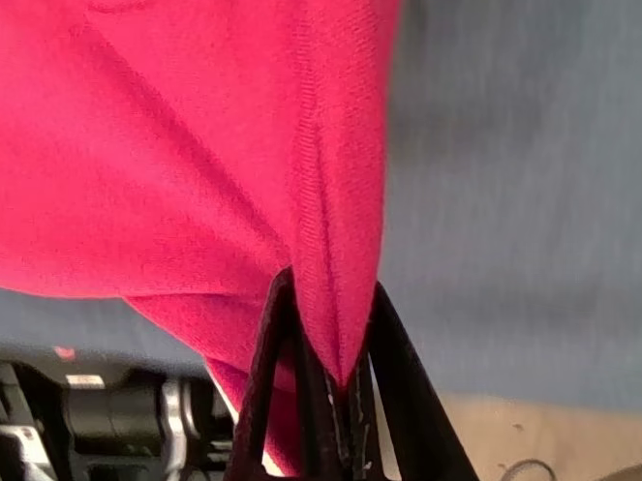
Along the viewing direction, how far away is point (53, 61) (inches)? 5.2
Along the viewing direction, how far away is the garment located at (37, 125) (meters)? 0.143
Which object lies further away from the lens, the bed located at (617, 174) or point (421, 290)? point (421, 290)
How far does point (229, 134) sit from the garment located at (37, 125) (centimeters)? 4.8
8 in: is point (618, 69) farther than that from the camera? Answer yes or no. No.
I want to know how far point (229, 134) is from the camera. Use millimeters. 131
